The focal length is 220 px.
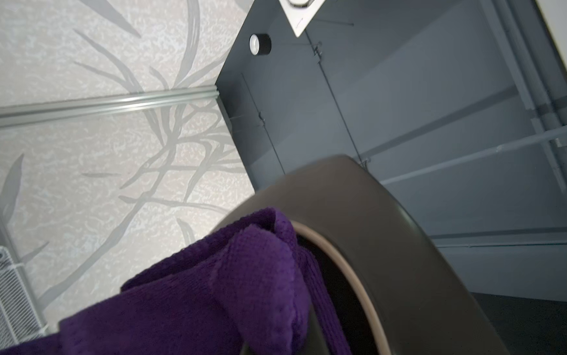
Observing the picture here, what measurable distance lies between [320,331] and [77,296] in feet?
2.11

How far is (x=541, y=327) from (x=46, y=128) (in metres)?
3.03

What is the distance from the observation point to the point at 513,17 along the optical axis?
120.4cm

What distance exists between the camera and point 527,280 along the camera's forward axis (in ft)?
4.62

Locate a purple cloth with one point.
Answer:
[210,308]

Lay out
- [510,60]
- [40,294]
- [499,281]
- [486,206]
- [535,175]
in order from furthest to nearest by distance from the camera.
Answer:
[486,206] > [499,281] > [535,175] > [510,60] > [40,294]

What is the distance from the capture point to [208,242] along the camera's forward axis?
0.09 metres

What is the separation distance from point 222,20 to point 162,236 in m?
0.53

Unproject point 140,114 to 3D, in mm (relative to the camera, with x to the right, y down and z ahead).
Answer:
(-408, -166, 626)

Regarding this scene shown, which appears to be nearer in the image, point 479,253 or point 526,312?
point 479,253

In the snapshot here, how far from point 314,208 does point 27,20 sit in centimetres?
53.3

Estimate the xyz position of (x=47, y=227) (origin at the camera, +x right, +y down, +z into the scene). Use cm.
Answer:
(-51.3, 10.1, 47.3)

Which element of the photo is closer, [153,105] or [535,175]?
[153,105]

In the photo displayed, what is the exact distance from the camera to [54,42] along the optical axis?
391 millimetres

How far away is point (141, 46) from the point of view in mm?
478

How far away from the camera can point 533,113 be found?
4.068ft

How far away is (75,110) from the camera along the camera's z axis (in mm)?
529

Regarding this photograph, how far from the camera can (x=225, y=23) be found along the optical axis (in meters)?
0.52
